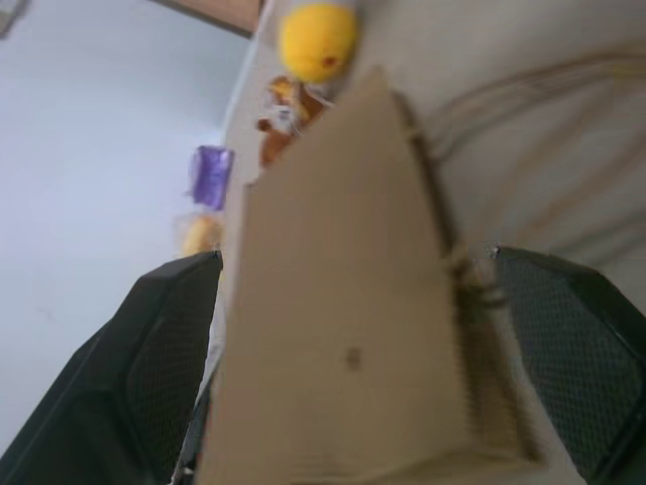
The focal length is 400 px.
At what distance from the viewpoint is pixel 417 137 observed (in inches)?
8.50

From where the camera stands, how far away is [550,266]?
3.18 inches

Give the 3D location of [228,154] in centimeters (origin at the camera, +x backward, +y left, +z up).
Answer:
(-73.4, 17.4, 16.3)

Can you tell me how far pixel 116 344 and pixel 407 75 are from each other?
0.765ft

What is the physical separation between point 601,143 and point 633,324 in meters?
0.09

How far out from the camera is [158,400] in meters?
0.07

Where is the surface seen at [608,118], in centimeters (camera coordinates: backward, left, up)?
(-12.4, -9.1, 3.9)

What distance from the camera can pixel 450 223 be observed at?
18.1 centimetres

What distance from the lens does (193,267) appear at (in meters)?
0.08

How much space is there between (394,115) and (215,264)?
0.14 metres

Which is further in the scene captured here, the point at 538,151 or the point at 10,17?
the point at 10,17

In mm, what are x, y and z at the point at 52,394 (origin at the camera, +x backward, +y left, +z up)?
(-55, 38, -22)

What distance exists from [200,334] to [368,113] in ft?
0.56

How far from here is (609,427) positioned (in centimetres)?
6.3

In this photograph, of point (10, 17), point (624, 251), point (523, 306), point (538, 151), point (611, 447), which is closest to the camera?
point (611, 447)

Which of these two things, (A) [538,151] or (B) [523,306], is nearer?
(B) [523,306]

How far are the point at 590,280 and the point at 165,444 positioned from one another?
0.269 ft

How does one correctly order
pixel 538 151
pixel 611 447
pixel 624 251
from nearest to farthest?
pixel 611 447, pixel 624 251, pixel 538 151

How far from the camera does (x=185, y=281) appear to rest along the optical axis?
77mm

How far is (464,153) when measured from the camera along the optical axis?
0.18 meters

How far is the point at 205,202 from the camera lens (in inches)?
29.34

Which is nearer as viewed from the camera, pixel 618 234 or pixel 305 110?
pixel 618 234

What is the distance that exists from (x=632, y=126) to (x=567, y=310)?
82 mm
